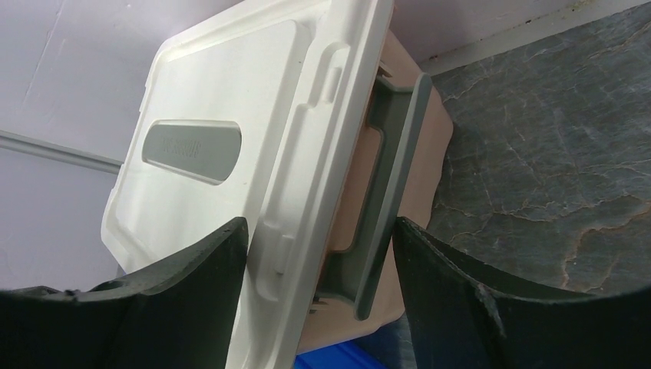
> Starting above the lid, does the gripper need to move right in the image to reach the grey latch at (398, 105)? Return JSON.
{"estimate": "yes"}
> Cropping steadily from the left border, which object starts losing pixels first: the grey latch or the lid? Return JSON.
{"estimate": "the lid"}
